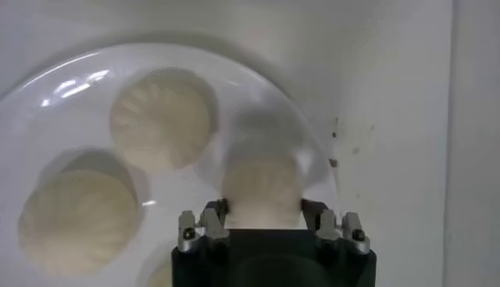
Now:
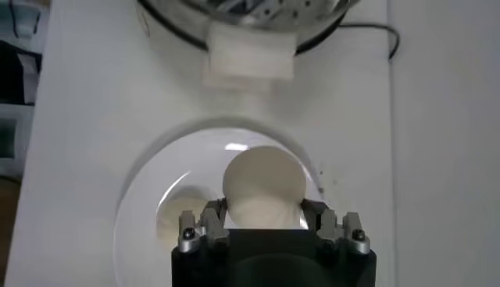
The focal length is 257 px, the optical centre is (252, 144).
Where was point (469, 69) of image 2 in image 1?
out of view
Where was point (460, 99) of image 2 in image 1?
out of view
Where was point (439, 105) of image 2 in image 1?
out of view
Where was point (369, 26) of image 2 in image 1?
out of view
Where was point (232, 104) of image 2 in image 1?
[179, 14]
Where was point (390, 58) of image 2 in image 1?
out of view
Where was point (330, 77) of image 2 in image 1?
out of view
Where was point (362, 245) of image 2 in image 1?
on the gripper
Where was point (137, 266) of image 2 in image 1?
out of view
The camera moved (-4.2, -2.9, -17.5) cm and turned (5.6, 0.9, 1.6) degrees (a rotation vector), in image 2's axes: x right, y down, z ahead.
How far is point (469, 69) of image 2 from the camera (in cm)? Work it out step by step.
Match in image 1: out of view, so can't triangulate
Estimated depth: about 39.1 cm
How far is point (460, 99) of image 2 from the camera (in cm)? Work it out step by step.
Match in image 1: out of view, so can't triangulate
Estimated depth: about 39.0 cm
